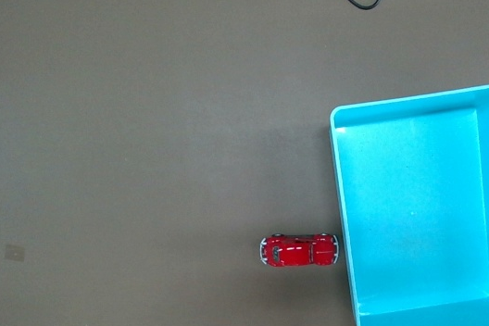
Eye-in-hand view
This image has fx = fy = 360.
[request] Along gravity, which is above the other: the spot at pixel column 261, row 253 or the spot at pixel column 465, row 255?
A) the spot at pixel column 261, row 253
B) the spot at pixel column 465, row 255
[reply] A)
